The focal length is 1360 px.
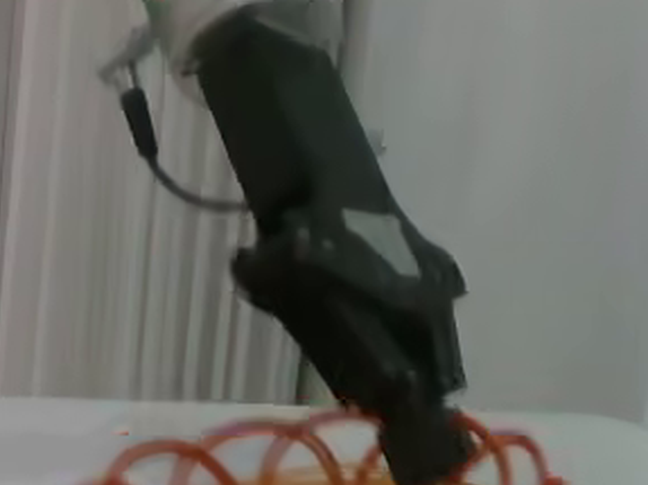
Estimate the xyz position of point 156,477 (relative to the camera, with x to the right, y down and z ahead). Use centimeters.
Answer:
(-7.8, 10.9, 63.3)

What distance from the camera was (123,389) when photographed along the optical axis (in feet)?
6.143

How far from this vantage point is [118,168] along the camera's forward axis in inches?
72.25

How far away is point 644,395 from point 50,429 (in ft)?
1.390

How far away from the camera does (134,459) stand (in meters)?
0.664

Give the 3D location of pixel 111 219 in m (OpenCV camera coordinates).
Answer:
(-0.283, -0.030, 1.839)

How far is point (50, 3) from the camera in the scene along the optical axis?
1.752m

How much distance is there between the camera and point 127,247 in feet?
6.076

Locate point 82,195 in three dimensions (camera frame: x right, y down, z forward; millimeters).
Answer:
(-318, -62, 1819)

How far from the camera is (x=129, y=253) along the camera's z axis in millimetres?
1854

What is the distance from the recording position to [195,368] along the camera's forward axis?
6.360 feet

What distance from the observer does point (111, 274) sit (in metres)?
1.844

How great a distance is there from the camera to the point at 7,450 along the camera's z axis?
0.692 m
